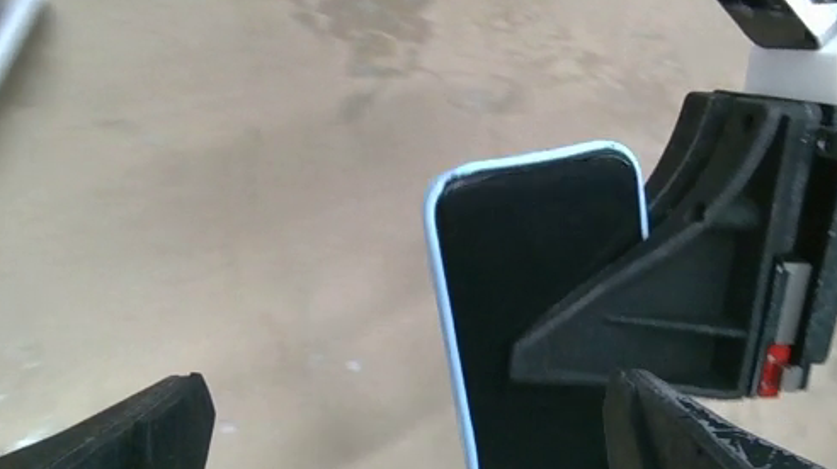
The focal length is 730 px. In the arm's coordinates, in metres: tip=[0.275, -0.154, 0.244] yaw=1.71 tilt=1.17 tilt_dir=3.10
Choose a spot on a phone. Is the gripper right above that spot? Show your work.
Phone: at (535, 214)
Spot straight below the gripper: (241, 446)
Error right in the picture ~ 0.065 m
Error up in the picture ~ 0.068 m
Picture right, in the arm's axes = (cos(yaw), sin(yaw)) = (cos(1.71), sin(1.71)) = (-0.139, 0.990)
Picture up, in the arm's axes = (-sin(yaw), cos(yaw)) = (-0.990, -0.139)
Move = error right * picture right + error up * picture up = 0.065 * (-0.139, 0.990) + 0.068 * (-0.990, -0.139) = (-0.076, 0.055) m
New position = tip + move = (0.275, -0.154) + (-0.076, 0.055) = (0.199, -0.099) m
Length of the move = sqrt((-0.076)**2 + 0.055**2) = 0.094 m
Lined up (within 0.02 m)? 0.094 >= 0.02, so no
